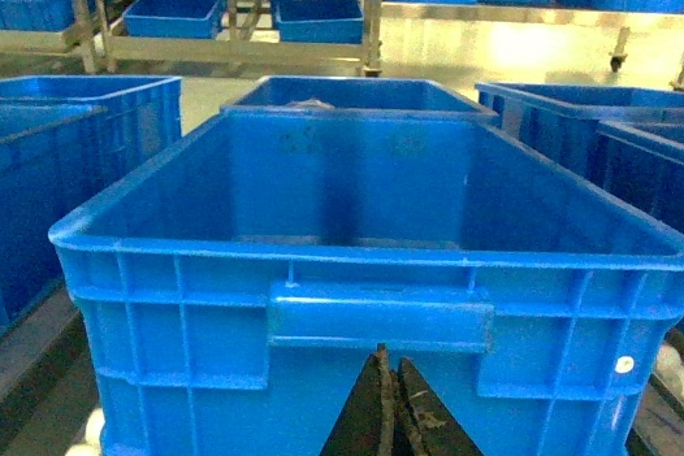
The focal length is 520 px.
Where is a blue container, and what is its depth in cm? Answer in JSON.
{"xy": [518, 270], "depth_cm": 24.0}
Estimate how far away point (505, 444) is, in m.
0.287
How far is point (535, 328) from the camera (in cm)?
25.4
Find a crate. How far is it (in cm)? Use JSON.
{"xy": [553, 118], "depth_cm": 72.0}
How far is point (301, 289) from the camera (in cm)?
23.9
